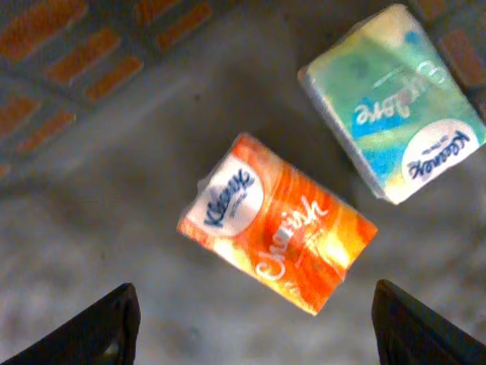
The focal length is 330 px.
How far should the end effector advance along its axis to be level with the green packet near (402,118), in mm? Leave out the unit.
Answer: 67
How far left/right must the TCP travel to sit in line with the green packet near (402,118), in mm? Leave out the unit. Use signs: + is right.
Answer: 63
Need the left-right offset of the orange packet near (264,218) wrt the fingertips. I need it in mm. Leave out the unit. Positive means right.
Answer: 4
